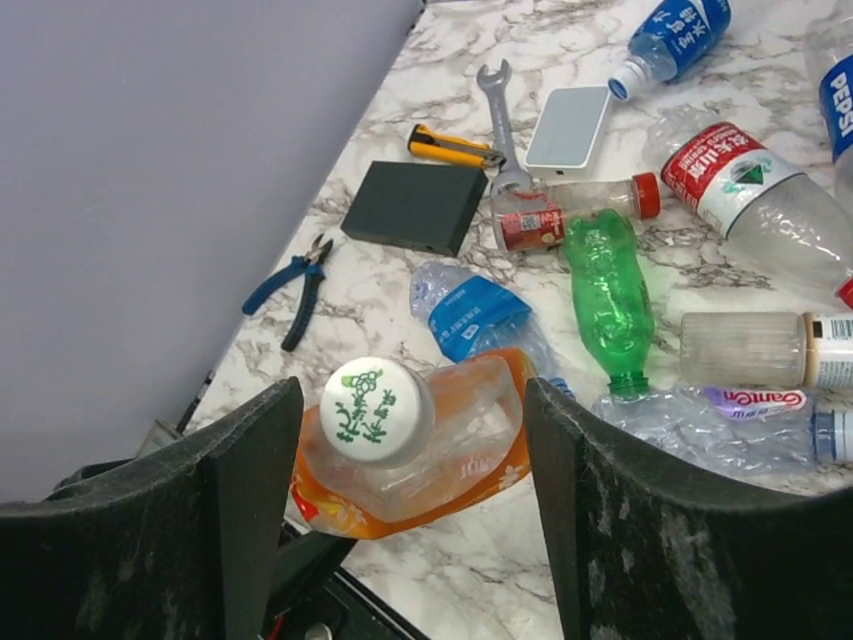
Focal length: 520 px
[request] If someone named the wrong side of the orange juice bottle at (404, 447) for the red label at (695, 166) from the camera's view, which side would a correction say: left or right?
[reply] Right.
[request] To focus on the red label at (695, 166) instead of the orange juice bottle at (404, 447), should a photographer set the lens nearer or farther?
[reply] Farther.
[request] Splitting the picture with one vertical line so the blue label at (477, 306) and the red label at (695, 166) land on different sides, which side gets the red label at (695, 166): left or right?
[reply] Right.
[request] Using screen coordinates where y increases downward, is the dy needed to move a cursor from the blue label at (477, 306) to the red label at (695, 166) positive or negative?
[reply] Negative.
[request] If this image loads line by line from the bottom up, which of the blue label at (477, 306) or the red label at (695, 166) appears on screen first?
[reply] The blue label.
